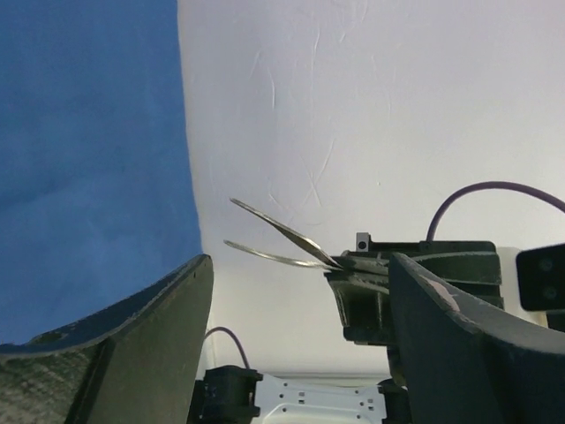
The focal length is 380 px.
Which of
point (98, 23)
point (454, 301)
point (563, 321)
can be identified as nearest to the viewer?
point (454, 301)

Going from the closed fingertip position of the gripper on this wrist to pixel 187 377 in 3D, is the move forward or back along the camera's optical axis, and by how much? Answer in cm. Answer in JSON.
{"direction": "back", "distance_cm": 3.4}

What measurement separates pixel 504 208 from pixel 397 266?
0.72 m

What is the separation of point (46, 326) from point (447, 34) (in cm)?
70.2

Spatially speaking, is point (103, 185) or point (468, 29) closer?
point (103, 185)

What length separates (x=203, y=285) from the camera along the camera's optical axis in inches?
5.22

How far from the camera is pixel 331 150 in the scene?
2.398 ft

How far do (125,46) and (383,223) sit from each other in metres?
0.55

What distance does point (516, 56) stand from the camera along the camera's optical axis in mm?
631

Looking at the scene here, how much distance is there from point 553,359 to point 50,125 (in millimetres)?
385

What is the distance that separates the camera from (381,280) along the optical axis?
20.2 centimetres

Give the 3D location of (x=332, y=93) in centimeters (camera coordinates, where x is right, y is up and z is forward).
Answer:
(9.2, 21.7, 69.5)

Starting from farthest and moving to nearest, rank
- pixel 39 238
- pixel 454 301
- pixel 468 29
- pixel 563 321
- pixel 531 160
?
1. pixel 531 160
2. pixel 468 29
3. pixel 39 238
4. pixel 563 321
5. pixel 454 301

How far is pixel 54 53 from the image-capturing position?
341 mm

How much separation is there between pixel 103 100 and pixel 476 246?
39.3 centimetres

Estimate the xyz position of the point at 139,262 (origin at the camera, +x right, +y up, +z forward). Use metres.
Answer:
(-0.188, -0.067, 0.511)

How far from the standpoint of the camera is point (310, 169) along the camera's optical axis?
0.75m

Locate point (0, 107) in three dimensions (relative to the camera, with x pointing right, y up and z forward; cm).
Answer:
(-20.4, 7.6, 28.6)

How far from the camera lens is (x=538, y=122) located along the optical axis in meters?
0.66

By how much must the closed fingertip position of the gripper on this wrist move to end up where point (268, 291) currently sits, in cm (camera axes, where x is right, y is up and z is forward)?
(-3.6, -16.0, 71.1)

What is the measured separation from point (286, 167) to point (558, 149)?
0.51 m

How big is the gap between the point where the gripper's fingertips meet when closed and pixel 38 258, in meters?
0.27

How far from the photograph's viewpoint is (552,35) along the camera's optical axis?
0.61 metres

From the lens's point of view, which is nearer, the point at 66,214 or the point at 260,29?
the point at 66,214

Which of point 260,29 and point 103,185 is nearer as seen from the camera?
point 103,185

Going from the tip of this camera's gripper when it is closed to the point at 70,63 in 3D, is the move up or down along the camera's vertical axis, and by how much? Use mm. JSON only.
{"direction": "up", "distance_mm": 157}

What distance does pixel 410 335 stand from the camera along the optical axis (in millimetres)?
112
